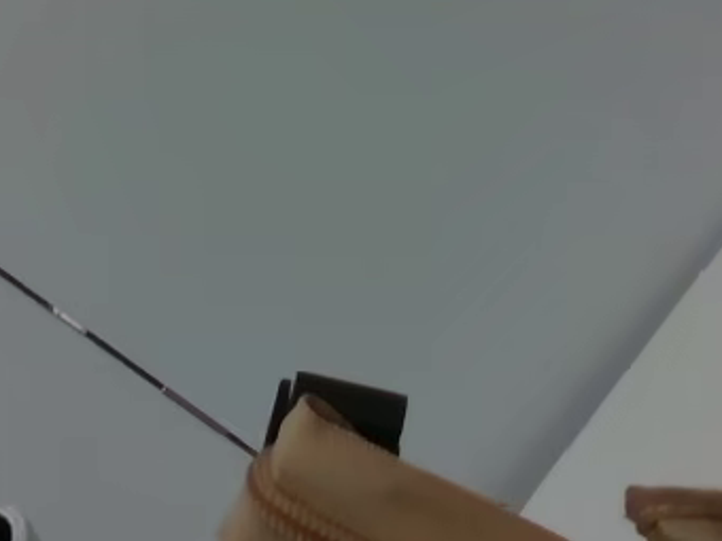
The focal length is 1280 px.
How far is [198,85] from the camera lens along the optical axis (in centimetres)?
71.1

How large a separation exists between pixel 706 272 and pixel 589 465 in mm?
136

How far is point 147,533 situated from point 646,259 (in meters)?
0.337

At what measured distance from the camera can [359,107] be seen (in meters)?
0.731

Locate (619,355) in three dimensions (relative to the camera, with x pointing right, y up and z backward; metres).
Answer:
(0.156, -0.051, -0.791)

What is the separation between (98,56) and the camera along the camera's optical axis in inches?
27.42

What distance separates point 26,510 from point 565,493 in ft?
1.003

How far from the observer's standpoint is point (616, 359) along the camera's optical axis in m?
0.791

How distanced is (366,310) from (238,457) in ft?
0.371

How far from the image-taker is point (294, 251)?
0.740 m

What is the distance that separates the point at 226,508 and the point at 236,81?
0.818 ft

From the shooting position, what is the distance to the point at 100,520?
0.745m

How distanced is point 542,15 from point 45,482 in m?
0.391

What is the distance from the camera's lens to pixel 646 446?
70.9 cm

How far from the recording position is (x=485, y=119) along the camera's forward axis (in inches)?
29.42

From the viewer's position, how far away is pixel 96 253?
2.354 feet

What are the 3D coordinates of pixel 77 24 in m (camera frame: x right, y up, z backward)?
(-0.155, 0.134, -0.691)

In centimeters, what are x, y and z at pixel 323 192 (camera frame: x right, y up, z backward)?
(-2.1, 4.5, -73.7)
